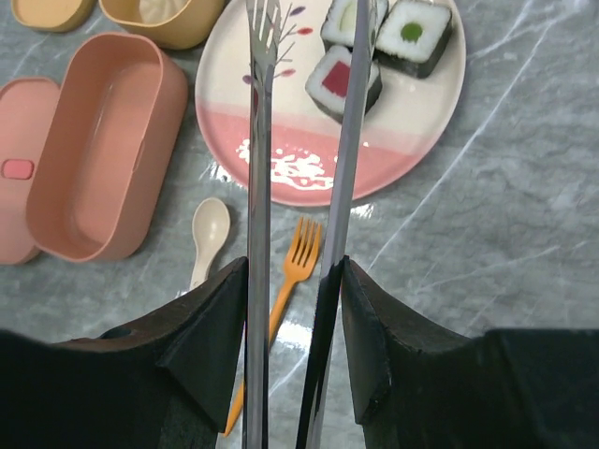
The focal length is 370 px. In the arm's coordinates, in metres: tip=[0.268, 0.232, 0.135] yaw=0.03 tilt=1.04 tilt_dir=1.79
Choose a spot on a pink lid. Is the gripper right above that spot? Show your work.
Pink lid: at (28, 98)
Spot straight below the gripper: (293, 267)
Gap right in the picture ~ -0.329 m
Gap up in the picture ~ 0.173 m
Picture right, in the arm's axes = (cos(yaw), sin(yaw)) = (cos(0.03), sin(0.03)) = (1.000, 0.030)
Picture up, in the arm's axes = (-sin(yaw), cos(yaw)) = (-0.030, 1.000)
Move = gap right * picture right + gap up * picture up = -0.329 * (1.000, 0.030) + 0.173 * (-0.030, 1.000) = (-0.334, 0.163) m
Target = tip + move = (0.268, 0.232) + (-0.334, 0.163) = (-0.066, 0.395) m
Distance to move = sqrt((-0.334)**2 + 0.163**2) = 0.372 m
Lined up (within 0.02 m)? 0.372 >= 0.02, so no
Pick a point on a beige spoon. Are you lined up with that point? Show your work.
Beige spoon: at (211, 224)
Spot straight below the gripper: (293, 267)
Gap right in the picture ~ -0.112 m
Gap up in the picture ~ 0.035 m
Picture right, in the arm's axes = (cos(yaw), sin(yaw)) = (cos(0.03), sin(0.03)) = (1.000, 0.030)
Picture up, in the arm's axes = (-sin(yaw), cos(yaw)) = (-0.030, 1.000)
Move = gap right * picture right + gap up * picture up = -0.112 * (1.000, 0.030) + 0.035 * (-0.030, 1.000) = (-0.113, 0.032) m
Target = tip + move = (0.268, 0.232) + (-0.113, 0.032) = (0.155, 0.264) m
Distance to move = sqrt((-0.113)**2 + 0.032**2) = 0.117 m
Lined up (within 0.02 m)? 0.117 >= 0.02, so no
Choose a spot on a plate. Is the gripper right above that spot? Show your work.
Plate: at (406, 122)
Spot straight below the gripper: (293, 267)
Gap right in the picture ~ 0.041 m
Gap up in the picture ~ 0.104 m
Picture right, in the arm's axes = (cos(yaw), sin(yaw)) = (cos(0.03), sin(0.03)) = (1.000, 0.030)
Picture up, in the arm's axes = (-sin(yaw), cos(yaw)) = (-0.030, 1.000)
Move = gap right * picture right + gap up * picture up = 0.041 * (1.000, 0.030) + 0.104 * (-0.030, 1.000) = (0.038, 0.105) m
Target = tip + move = (0.268, 0.232) + (0.038, 0.105) = (0.306, 0.337) m
Distance to move = sqrt(0.038**2 + 0.105**2) = 0.112 m
Lined up (within 0.02 m)? 0.112 >= 0.02, so no
